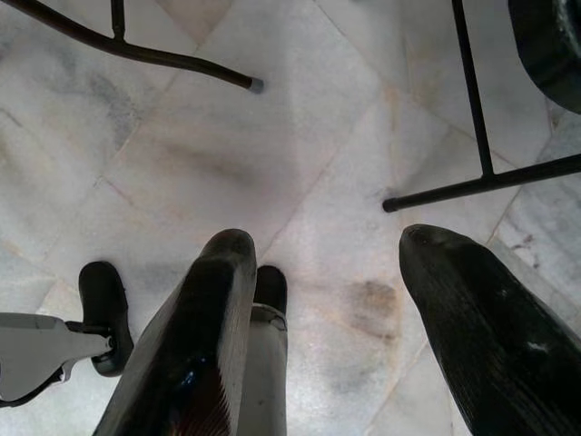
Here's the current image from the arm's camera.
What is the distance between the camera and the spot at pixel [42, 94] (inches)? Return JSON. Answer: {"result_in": 26.4}
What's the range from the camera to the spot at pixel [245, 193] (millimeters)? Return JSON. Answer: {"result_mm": 663}
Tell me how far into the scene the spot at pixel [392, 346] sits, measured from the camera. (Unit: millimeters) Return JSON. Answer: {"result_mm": 650}
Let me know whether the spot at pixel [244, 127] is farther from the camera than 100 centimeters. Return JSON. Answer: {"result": false}
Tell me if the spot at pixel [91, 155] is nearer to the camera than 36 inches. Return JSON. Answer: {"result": true}
